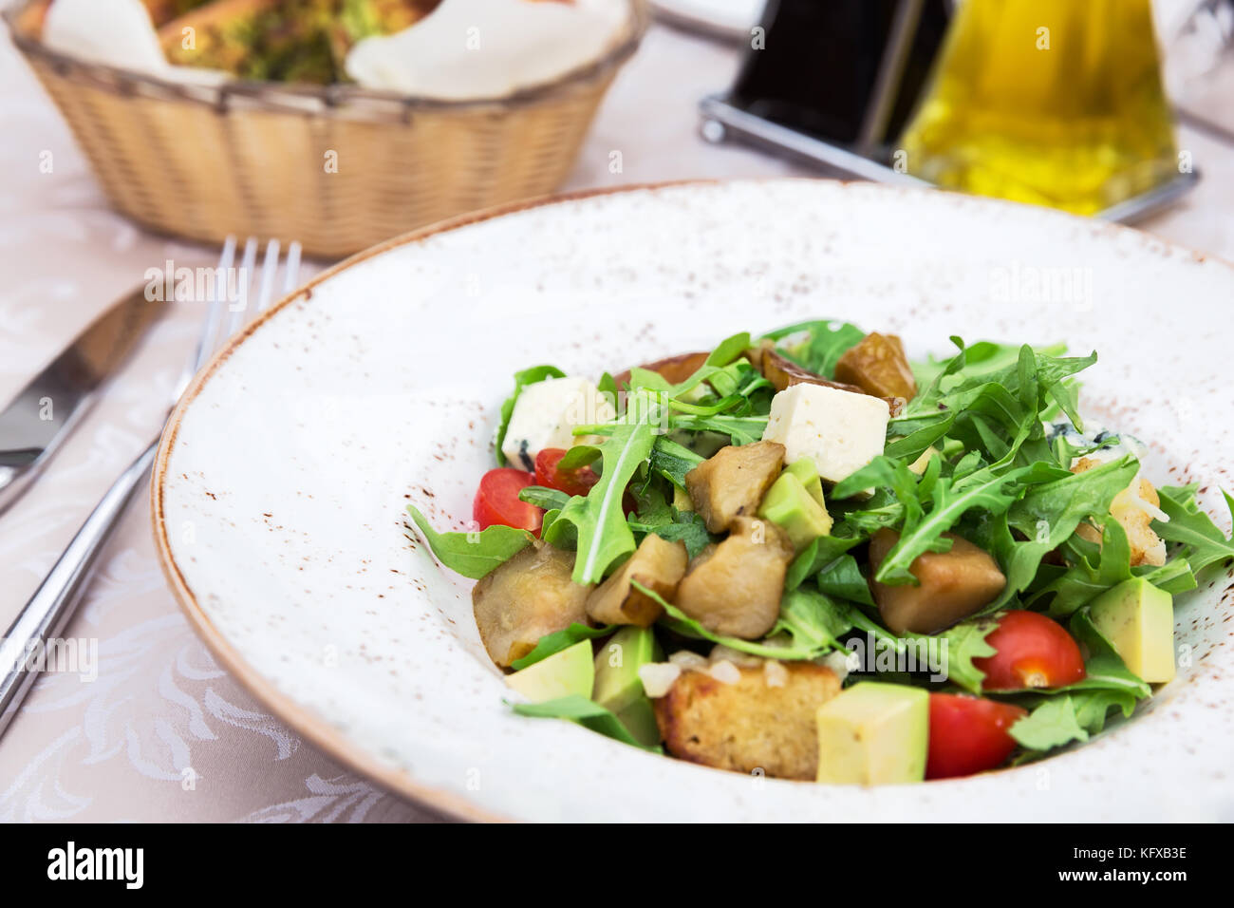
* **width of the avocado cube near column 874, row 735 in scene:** 2cm
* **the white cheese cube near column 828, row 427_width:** 2cm
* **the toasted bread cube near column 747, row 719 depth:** 34cm
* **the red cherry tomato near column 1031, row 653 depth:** 36cm
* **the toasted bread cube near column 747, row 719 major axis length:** 4cm
